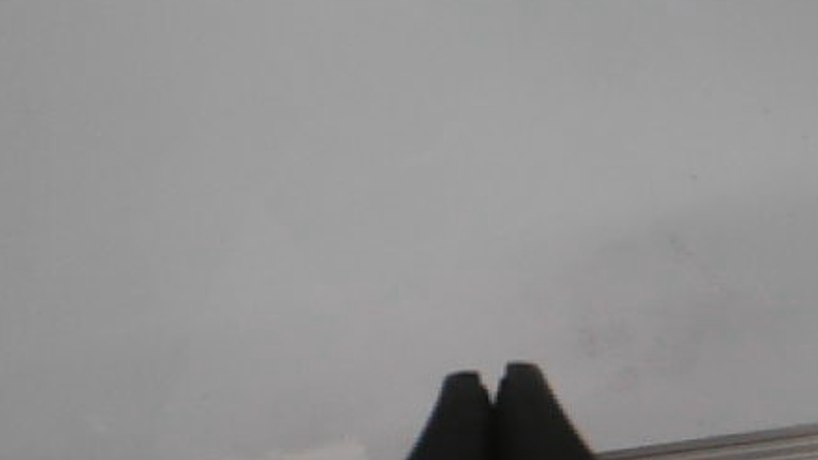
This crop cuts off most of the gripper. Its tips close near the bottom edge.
finger alignment to the board @ 265,45 ... 3.1 inches left and 0.2 inches up.
the board @ 265,45 depth (from camera) ... 12.6 inches.
